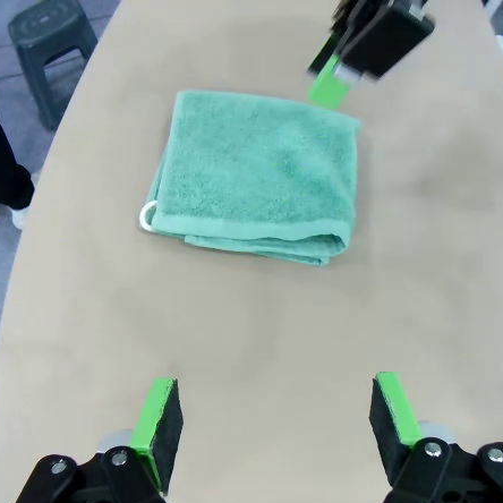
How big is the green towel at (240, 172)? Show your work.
True size ≈ 19.6 cm
Opposite edges: (161, 160), (355, 191)
Size in the image = √((355 - 161)² + (191 - 160)²) = 196 px
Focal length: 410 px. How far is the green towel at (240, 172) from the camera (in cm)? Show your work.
Distance from the camera = focal length · true size / size in the image = 410 · 19.6 / 196 = 41.0 cm
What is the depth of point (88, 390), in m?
0.336
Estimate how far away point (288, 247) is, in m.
0.383
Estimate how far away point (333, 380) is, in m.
0.361
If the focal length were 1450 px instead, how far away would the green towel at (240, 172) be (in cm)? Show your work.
Distance from the camera = focal length · true size / size in the image = 1450 · 19.6 / 196 = 145.0 cm
